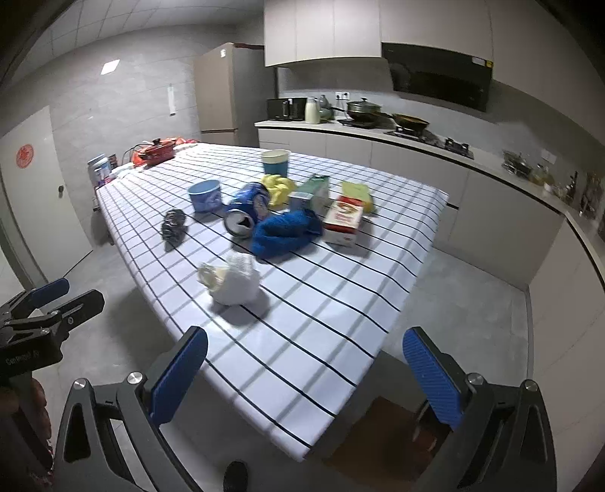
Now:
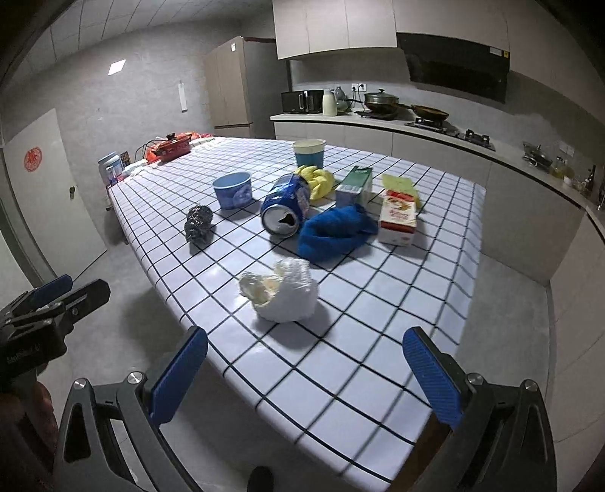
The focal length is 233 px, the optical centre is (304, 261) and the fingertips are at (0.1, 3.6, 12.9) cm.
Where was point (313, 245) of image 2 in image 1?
[263, 243]
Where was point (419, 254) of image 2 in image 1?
[361, 252]
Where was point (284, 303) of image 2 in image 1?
[229, 288]
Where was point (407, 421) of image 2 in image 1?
[329, 394]
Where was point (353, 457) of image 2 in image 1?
[277, 419]
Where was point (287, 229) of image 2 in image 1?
[244, 231]
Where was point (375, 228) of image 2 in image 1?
[321, 229]
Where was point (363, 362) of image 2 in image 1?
[293, 340]
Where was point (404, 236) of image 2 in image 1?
[345, 237]
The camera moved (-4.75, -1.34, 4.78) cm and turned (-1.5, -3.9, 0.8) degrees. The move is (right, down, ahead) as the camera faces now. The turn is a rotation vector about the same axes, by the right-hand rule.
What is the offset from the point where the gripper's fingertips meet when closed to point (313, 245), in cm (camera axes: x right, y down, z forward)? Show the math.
Match in image 1: (263, 243)
Lens distortion: small
Corrected for the turn = (263, 243) rotated by (1.5, 3.9, -0.8) degrees = (279, 238)
Parallax in x = 279 - 313 = -34 px
Pixels from centre = 279 - 304 = -25 px
Depth = (focal length * move right - pixels from centre * move ahead) / parallax = (233 * (-4.75) - (-25) * 4.78) / (-34) = (-1106.75 - (-119.5)) / (-34) = -987.25 / (-34) = 29.0 cm
Right of the camera = (x - centre x) * depth / focal length = (313 - 304) * 29.0 / 233 = 1.1 cm
Down from the camera = (y - centre y) * depth / focal length = (245 - 261) * 29.0 / 233 = -2.0 cm
From the fingertips = (right, down, depth) - fingertips = (1.1, -2.0, 29.0) - (0.1, 3.6, 12.9) = (1.0, -5.6, 16.1) cm
Between the fingers? no
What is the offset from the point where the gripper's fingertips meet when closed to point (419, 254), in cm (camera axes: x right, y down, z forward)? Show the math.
Match in image 1: (361, 252)
Lens distortion: too large to triangulate
Estimated depth: about 28.9 cm
Right of the camera: about 15.8 cm
Down from the camera: about -1.0 cm
From the fingertips = (right, down, depth) - fingertips = (15.8, -1.0, 28.9) - (0.1, 3.6, 12.9) = (15.7, -4.6, 16.0) cm
Between the fingers? no
